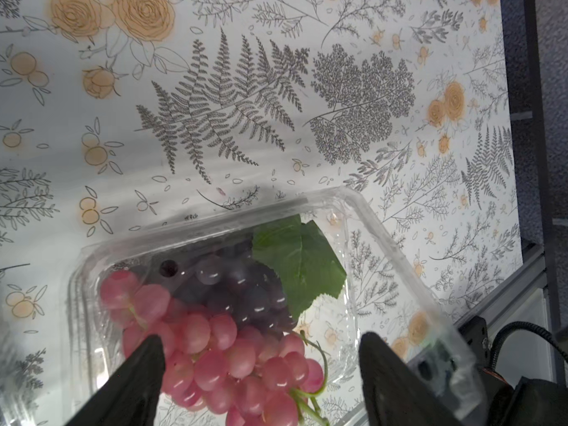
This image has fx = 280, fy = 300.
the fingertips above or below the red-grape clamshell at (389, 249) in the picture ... below
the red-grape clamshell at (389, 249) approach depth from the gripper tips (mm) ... 184
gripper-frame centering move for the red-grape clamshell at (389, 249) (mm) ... right 145; down 109
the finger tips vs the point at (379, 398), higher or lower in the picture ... higher
